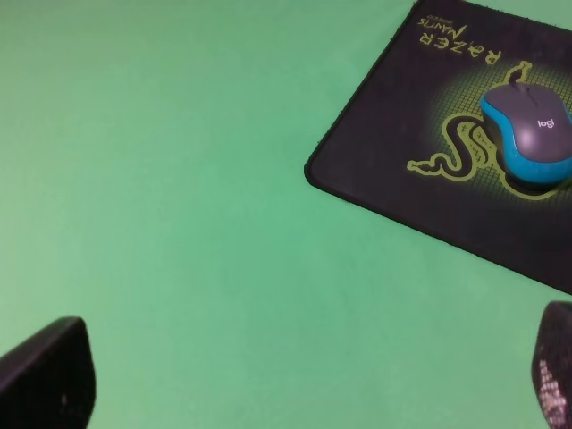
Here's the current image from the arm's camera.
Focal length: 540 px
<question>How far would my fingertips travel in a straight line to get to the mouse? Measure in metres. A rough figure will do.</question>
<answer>0.33 meters</answer>
